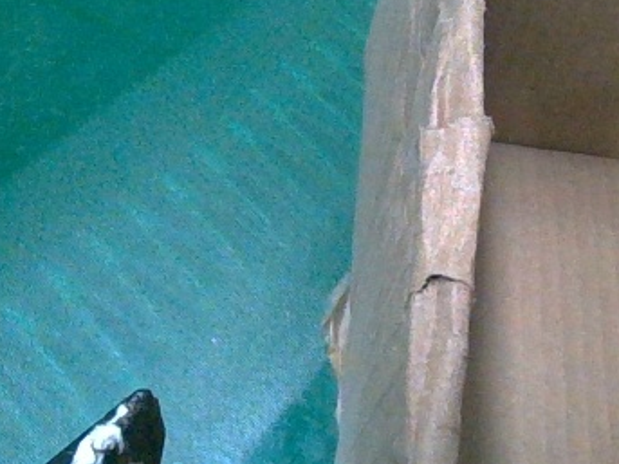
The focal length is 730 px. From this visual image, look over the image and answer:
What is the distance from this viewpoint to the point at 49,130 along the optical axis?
0.33 meters

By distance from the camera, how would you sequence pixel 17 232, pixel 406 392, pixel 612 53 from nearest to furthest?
1. pixel 406 392
2. pixel 612 53
3. pixel 17 232

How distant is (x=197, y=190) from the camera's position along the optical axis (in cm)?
31.9

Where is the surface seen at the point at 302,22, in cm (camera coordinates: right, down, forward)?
(-0.3, -10.3, 36.3)

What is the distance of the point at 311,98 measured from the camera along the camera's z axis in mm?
342

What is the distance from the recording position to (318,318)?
0.958ft

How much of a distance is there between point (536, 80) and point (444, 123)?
20.3cm

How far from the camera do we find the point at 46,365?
0.28 meters

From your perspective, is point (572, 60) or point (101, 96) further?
point (101, 96)

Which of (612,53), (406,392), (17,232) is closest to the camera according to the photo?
(406,392)

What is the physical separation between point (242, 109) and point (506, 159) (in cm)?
12.0

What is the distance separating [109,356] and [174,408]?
0.03 meters

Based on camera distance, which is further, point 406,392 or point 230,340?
point 230,340

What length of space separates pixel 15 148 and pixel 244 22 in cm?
11.9

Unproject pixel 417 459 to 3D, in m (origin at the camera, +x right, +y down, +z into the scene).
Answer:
(0.012, 0.024, 0.077)

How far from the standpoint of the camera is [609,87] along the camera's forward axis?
0.925 ft

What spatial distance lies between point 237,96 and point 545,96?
0.454ft

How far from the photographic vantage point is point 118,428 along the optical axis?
0.301ft

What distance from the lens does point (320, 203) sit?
316mm

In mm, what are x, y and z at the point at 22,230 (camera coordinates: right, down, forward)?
(-114, -1, 310)

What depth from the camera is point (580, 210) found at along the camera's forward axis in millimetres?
306

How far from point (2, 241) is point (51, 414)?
0.248 feet

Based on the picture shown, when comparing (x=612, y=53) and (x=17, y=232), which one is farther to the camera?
(x=17, y=232)
